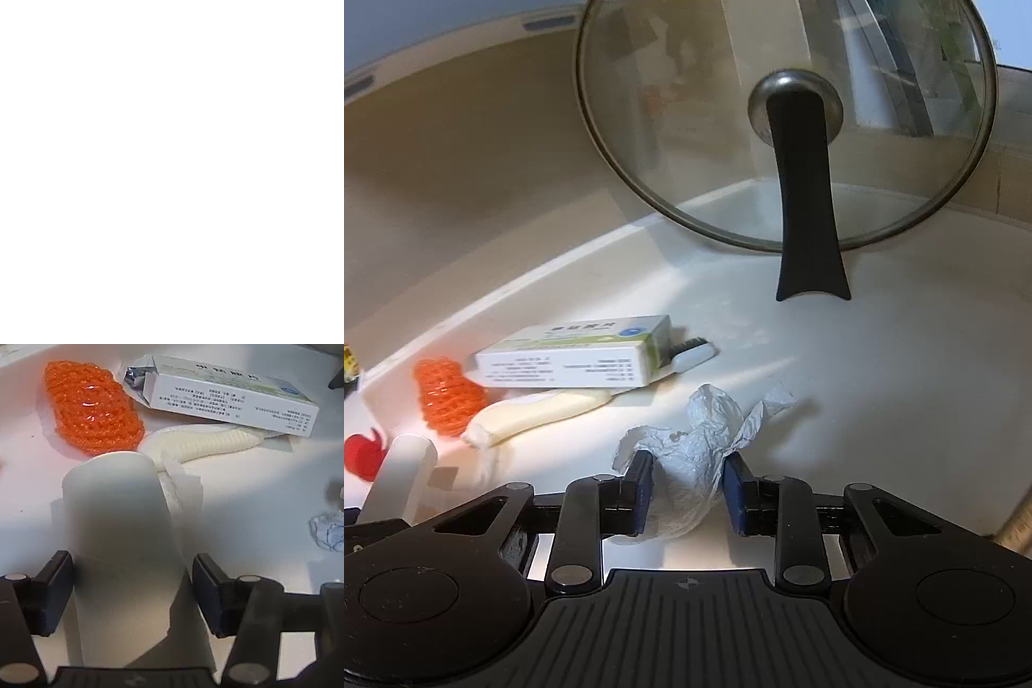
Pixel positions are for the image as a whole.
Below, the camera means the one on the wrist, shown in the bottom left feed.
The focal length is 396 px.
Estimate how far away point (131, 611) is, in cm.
12.9
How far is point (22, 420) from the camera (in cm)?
25.8
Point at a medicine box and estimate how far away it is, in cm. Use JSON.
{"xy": [229, 395], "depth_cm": 25.5}
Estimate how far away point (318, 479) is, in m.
0.268
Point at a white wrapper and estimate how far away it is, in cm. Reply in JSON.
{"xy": [203, 445], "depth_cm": 26.2}
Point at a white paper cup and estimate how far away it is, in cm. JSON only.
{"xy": [119, 511], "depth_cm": 15.7}
